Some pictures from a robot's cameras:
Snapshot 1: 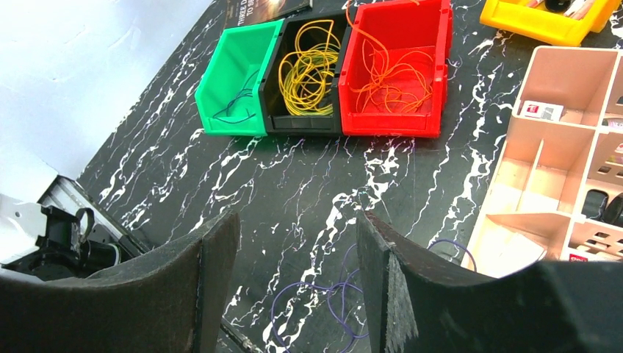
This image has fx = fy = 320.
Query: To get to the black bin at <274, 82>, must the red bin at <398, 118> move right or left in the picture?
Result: left
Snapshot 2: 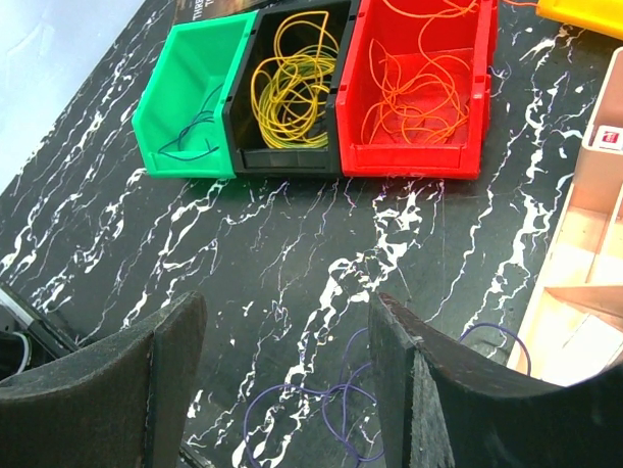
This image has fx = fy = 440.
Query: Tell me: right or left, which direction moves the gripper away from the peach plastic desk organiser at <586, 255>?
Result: left
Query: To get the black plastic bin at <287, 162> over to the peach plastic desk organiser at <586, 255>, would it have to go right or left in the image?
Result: right
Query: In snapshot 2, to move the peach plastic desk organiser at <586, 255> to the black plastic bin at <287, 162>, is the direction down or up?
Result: up
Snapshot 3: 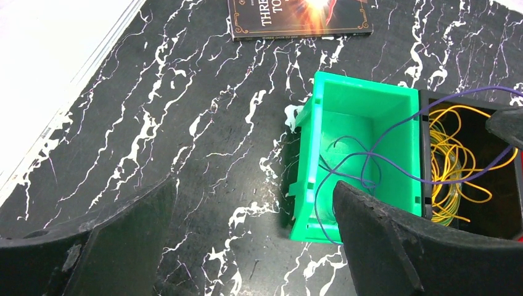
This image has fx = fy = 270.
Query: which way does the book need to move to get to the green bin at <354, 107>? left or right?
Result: right
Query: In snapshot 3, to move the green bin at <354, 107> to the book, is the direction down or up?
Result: up
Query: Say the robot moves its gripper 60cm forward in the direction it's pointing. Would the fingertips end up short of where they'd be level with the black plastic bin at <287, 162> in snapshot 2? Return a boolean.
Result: false
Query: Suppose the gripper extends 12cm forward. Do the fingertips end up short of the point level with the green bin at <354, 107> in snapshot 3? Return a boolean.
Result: true
